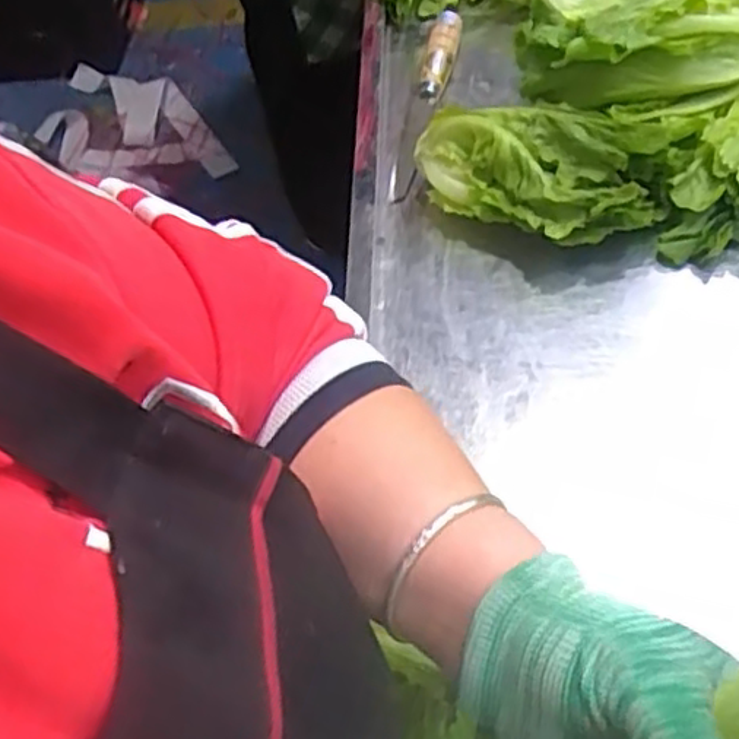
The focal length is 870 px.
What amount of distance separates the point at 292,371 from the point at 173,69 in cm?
197.7

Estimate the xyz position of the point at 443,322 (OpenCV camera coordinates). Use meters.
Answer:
(0.051, -0.033, 0.592)

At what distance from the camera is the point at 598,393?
55.6 cm

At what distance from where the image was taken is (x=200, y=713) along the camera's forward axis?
0.232 meters

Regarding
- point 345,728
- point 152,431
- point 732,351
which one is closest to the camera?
point 152,431

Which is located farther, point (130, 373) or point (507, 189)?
point (507, 189)

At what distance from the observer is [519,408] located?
0.554 meters

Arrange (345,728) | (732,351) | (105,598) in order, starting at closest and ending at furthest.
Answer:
(105,598)
(345,728)
(732,351)

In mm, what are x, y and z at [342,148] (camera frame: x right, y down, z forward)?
(-42, -357, 1401)

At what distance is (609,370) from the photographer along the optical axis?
1.847 ft

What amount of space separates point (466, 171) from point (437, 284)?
83 millimetres

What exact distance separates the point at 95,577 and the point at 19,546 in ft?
0.073

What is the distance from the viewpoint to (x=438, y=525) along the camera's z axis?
32.5 cm

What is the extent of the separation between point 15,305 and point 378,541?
0.157 m

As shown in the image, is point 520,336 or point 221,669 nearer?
point 221,669

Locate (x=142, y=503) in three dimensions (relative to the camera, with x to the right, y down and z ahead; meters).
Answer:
(-0.061, 0.036, 0.247)

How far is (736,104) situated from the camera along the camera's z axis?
2.029ft

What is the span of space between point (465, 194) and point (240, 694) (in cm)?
44.0

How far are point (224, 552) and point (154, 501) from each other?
0.027 meters

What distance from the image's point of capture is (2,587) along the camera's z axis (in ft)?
0.658

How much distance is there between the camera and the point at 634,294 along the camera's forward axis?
0.587 meters

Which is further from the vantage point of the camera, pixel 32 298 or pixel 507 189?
pixel 507 189

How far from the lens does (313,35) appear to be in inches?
49.89
